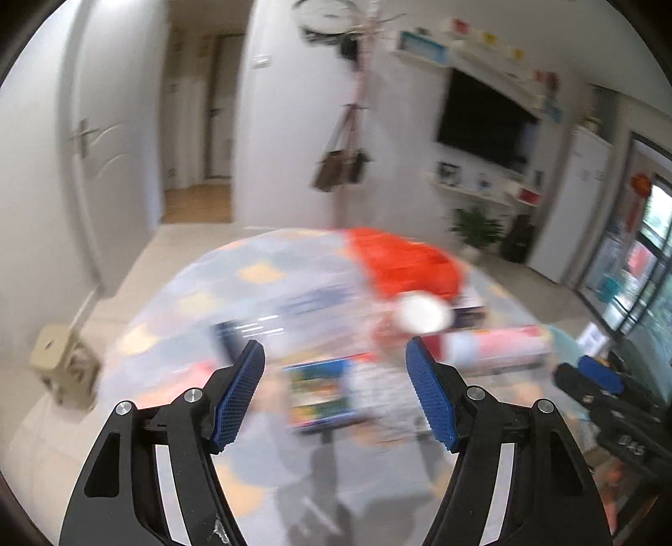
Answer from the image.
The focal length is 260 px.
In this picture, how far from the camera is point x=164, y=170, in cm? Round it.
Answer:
Looks like 249 cm.
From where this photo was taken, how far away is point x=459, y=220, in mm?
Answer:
I'd estimate 1973 mm.
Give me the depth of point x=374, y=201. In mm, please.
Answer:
That's 1915 mm.
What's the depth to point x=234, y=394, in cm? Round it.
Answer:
It's about 8 cm away.
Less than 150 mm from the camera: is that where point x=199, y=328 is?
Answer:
no
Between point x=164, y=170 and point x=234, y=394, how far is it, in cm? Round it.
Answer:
Approximately 348 cm.
